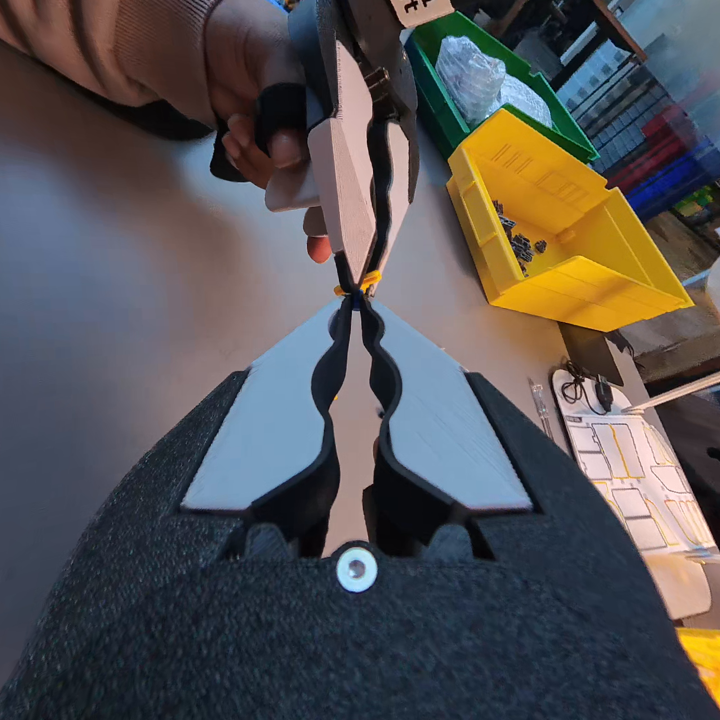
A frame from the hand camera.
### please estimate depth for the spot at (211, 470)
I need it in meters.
0.071 m

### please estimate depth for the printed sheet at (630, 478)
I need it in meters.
0.369 m

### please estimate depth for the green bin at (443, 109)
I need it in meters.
0.461 m

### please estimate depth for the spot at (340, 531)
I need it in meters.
0.210 m

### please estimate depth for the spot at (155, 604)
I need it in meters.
0.050 m

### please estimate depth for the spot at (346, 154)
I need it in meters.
0.136 m

